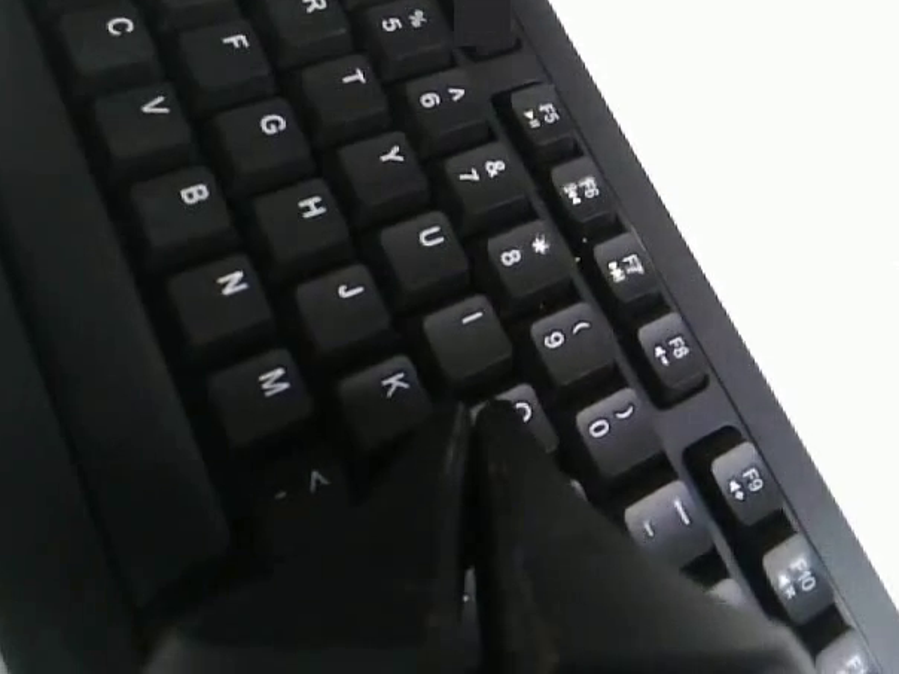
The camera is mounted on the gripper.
* **lateral and vertical end effector move to the keyboard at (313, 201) (mm):** 30 to the left / 40 up
* **the keyboard distance along gripper axis (mm):** 36
